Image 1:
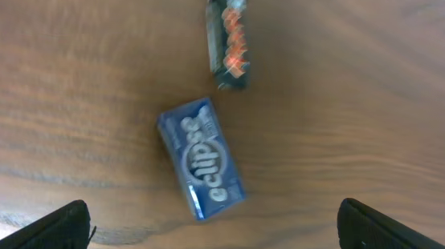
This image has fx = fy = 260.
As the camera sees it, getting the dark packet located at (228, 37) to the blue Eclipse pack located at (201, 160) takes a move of 20 millimetres to the left, 92 millimetres down and 24 millimetres back.
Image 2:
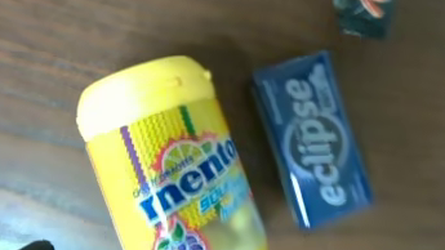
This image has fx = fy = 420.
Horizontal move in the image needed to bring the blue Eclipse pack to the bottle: left.
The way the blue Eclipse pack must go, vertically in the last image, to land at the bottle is up.
